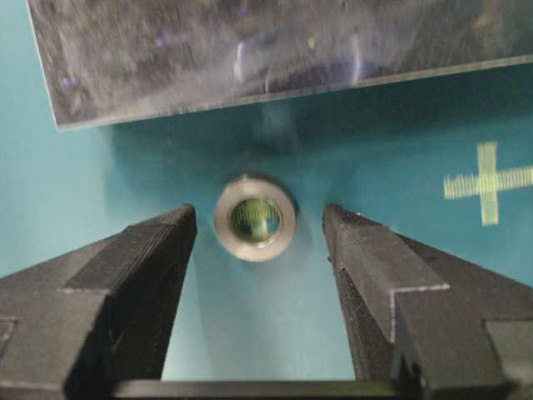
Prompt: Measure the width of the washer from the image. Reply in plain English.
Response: The physical width of the washer comes out to 1.0 inches.

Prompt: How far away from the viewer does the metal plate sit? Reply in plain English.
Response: The range from the camera to the metal plate is 5.4 inches.

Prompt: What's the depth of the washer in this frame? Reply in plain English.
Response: The range from the camera to the washer is 6.8 inches.

